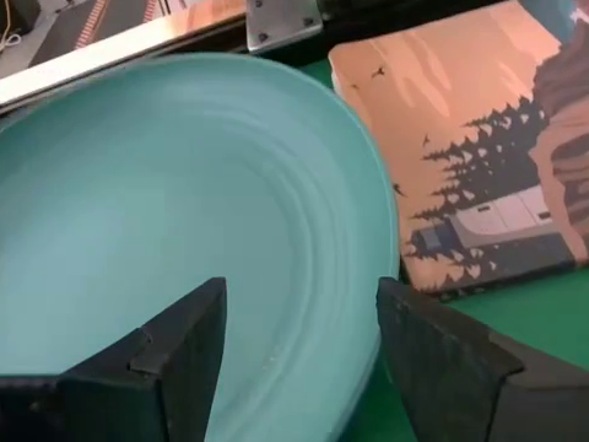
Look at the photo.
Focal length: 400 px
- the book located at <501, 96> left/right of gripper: right
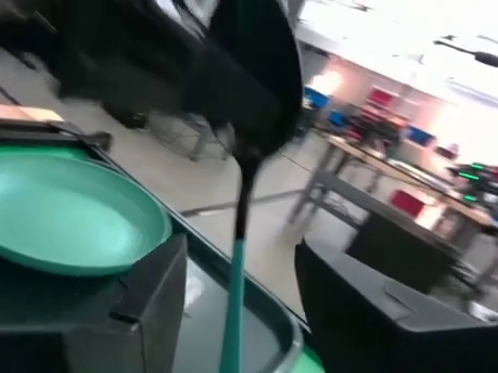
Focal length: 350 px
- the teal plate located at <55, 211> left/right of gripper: left
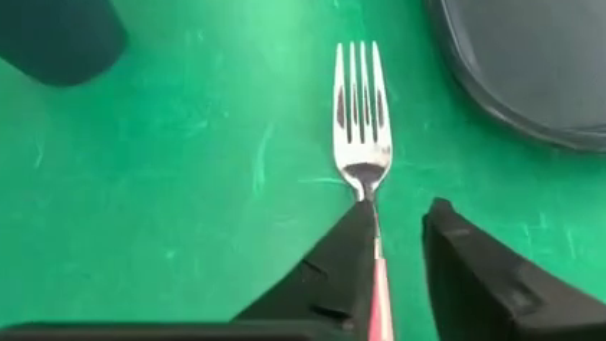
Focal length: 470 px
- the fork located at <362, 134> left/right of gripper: left
